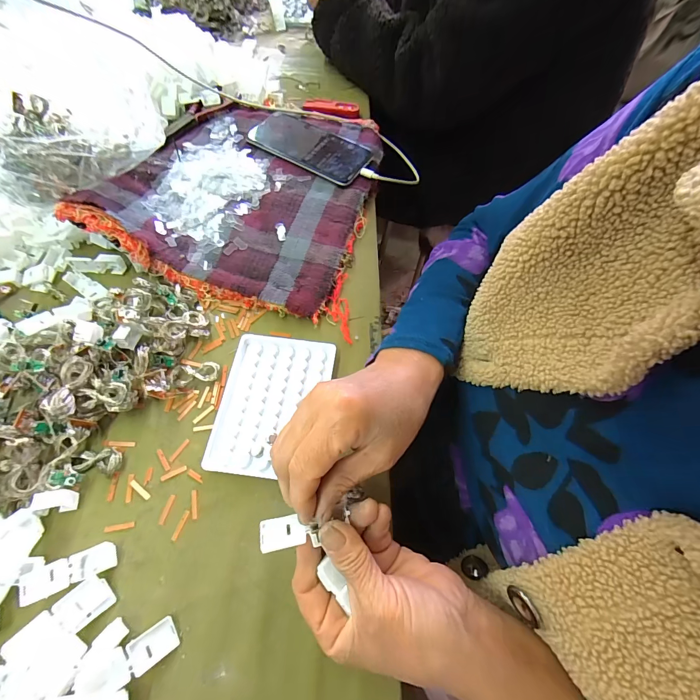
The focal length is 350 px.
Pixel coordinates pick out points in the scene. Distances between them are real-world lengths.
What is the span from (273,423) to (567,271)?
9.85 inches

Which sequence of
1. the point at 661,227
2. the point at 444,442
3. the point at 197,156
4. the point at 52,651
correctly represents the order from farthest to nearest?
the point at 197,156 → the point at 444,442 → the point at 52,651 → the point at 661,227

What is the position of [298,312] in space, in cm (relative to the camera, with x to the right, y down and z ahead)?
(-5.2, -3.8, 35.5)

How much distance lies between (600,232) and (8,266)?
0.541m

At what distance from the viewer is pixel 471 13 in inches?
18.32

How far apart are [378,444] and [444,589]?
0.327ft

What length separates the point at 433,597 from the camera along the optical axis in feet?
0.675

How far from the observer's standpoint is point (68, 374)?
0.954ft

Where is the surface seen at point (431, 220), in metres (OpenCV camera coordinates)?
(0.186, -0.296, 0.799)

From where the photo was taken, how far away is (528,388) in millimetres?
237

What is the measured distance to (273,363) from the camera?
33.8cm

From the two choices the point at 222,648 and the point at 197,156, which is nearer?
the point at 222,648

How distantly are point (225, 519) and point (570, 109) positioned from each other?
2.674 ft

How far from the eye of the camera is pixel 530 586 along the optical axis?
210mm

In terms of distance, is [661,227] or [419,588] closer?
[661,227]

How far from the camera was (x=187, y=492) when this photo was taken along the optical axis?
284 millimetres

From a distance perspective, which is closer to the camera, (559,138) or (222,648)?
(222,648)

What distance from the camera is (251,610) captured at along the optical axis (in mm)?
252

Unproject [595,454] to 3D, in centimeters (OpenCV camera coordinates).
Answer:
(15.1, 6.4, 21.5)

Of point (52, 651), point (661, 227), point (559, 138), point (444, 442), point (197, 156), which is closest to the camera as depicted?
point (661, 227)

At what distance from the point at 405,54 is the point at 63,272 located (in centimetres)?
53.9

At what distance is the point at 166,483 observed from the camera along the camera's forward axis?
28.8 cm

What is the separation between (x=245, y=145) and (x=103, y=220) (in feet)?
0.704
